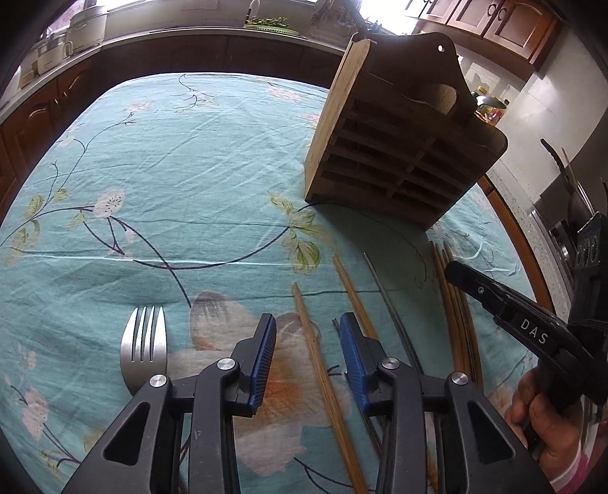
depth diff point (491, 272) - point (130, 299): 156mm.
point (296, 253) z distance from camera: 185mm.
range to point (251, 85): 325mm.
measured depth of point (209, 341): 135mm.
